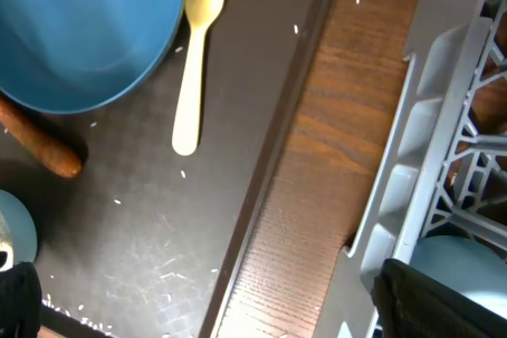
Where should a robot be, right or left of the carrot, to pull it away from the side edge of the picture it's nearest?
right

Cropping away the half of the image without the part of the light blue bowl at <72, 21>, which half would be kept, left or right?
left

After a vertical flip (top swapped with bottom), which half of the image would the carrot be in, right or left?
left

